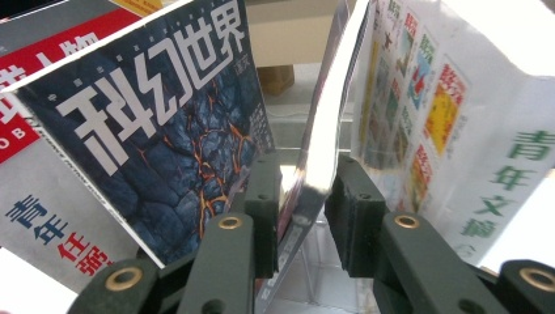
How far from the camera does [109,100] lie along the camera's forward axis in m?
0.142

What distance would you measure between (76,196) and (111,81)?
113mm

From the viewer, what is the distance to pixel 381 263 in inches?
2.97

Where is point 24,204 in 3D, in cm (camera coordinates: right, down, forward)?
(-16.1, 3.0, 18.0)

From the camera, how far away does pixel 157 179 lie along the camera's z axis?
17.3 cm

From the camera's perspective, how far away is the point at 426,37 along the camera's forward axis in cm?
9.2

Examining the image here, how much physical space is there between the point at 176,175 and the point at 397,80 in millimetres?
145

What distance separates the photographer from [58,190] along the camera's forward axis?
197 mm

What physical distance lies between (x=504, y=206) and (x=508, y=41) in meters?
0.046

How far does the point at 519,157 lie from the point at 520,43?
0.028 m

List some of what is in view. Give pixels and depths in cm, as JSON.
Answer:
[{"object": "blue-covered magazine", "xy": [177, 118], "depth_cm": 18.6}]

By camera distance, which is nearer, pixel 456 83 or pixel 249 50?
pixel 456 83

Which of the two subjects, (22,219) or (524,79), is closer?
(524,79)

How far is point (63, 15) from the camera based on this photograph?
20.0 centimetres

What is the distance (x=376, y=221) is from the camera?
7.7 centimetres

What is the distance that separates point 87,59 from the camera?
0.130 metres

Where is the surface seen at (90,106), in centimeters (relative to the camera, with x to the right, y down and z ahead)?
(-8.8, -2.4, 13.3)

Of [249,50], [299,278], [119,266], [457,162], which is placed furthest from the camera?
[299,278]
